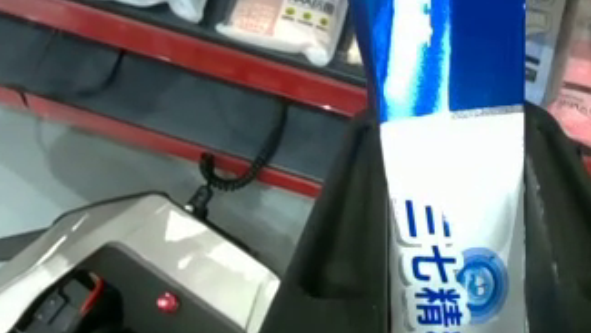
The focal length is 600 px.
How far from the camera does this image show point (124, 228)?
0.95m

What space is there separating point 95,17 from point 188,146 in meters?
0.41

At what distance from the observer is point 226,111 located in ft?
3.65

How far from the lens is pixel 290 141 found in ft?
3.56

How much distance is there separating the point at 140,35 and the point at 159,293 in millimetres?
388

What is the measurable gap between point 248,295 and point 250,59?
377mm

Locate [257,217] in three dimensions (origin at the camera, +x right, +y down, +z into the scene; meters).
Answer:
(-0.069, 0.095, 1.152)

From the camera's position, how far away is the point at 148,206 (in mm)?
952

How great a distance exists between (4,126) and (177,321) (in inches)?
23.40

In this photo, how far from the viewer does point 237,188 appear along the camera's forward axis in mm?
1067

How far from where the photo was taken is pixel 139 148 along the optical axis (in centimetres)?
118.6

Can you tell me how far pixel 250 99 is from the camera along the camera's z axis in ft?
3.65

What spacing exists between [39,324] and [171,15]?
0.54 m

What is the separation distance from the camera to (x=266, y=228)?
1146 mm

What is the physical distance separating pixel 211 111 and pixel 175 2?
442 millimetres

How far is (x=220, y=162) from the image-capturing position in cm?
109.1

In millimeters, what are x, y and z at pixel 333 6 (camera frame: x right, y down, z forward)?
(42, -180, 668)

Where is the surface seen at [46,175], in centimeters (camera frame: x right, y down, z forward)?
(-46.4, 1.6, 122.2)
